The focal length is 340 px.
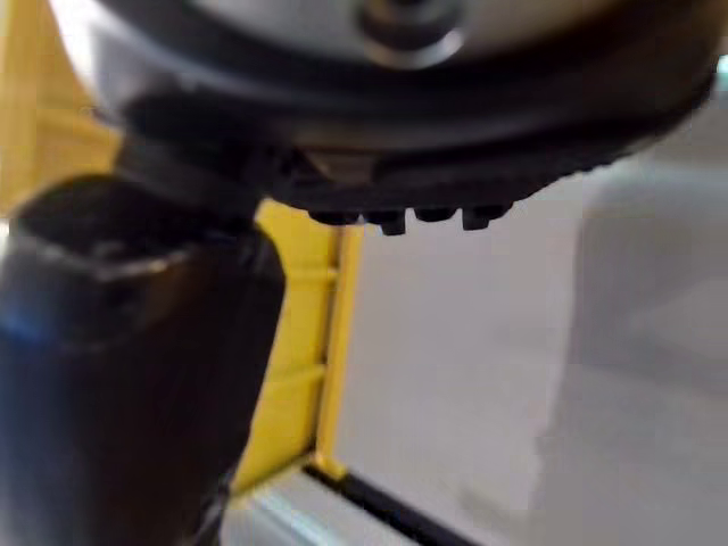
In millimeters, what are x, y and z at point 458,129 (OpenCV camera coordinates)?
(17, -29, 66)

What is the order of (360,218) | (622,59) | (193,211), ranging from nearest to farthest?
(622,59), (193,211), (360,218)

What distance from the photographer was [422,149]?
7.0cm

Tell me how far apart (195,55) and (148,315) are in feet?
0.17

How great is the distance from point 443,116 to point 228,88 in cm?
4.0

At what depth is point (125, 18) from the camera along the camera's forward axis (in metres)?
0.06

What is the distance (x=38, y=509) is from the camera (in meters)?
0.07

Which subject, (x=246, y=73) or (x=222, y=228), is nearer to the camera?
(x=246, y=73)

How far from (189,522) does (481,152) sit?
0.12 meters

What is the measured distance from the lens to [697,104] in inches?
3.10

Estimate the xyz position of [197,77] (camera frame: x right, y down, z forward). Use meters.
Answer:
(-0.031, -0.036, 0.062)

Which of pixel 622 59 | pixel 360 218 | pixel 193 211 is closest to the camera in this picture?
pixel 622 59

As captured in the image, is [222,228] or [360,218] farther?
[360,218]

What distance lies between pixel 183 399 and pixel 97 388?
18 mm

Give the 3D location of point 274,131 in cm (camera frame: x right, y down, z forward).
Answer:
(-1.9, -2.9, 6.8)

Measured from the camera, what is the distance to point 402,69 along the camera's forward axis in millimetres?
61

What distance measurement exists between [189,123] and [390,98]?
4.0 centimetres

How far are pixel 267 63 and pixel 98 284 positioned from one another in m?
0.05

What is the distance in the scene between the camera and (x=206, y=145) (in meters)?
0.07

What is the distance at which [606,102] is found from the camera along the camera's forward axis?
6.4cm

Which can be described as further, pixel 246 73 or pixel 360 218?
pixel 360 218

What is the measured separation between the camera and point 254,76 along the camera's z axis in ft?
0.20

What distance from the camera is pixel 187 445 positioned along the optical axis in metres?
0.09
